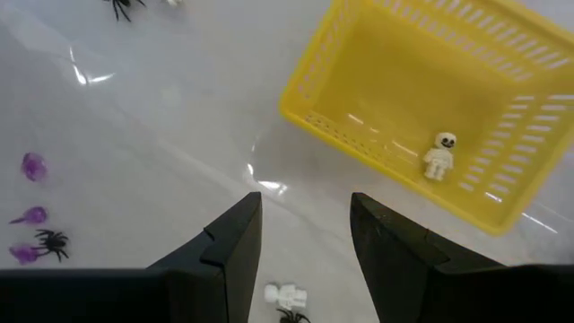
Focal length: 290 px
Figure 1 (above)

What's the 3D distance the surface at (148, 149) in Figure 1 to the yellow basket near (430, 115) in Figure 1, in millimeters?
224 mm
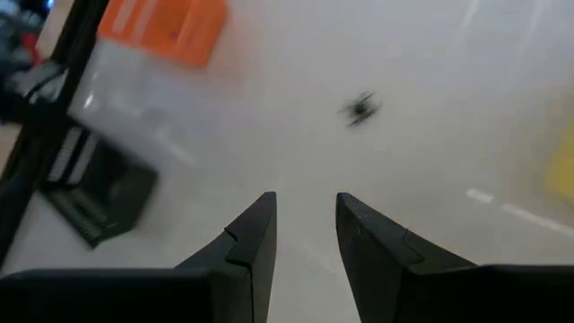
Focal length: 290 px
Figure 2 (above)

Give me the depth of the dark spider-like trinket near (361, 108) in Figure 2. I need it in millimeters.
272 mm
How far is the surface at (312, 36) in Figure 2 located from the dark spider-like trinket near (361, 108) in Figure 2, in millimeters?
98 mm
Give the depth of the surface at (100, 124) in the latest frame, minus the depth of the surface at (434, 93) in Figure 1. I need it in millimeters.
218 mm
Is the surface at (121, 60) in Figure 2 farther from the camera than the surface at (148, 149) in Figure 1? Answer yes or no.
yes
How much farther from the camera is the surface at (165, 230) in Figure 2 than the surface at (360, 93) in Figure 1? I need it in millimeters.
128 mm
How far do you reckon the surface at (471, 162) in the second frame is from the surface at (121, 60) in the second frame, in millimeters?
472 mm
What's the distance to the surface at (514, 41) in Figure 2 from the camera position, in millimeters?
229 mm
